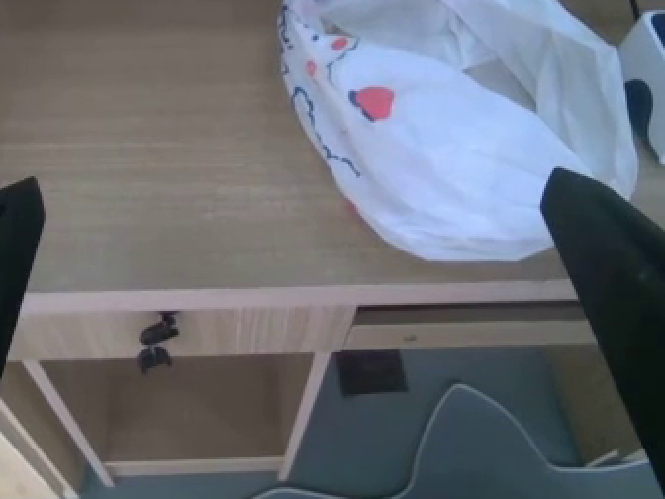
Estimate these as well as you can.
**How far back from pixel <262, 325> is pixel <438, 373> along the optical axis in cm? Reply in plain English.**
The difference in camera distance, pixel <438, 373> minus pixel <262, 325>, is 68.8 centimeters.

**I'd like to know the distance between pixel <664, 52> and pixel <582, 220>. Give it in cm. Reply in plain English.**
The 3D distance between pixel <664, 52> and pixel <582, 220> comes to 48.9 centimeters.

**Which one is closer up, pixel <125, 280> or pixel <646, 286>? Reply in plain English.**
For pixel <125, 280> versus pixel <646, 286>, closer to the camera is pixel <646, 286>.

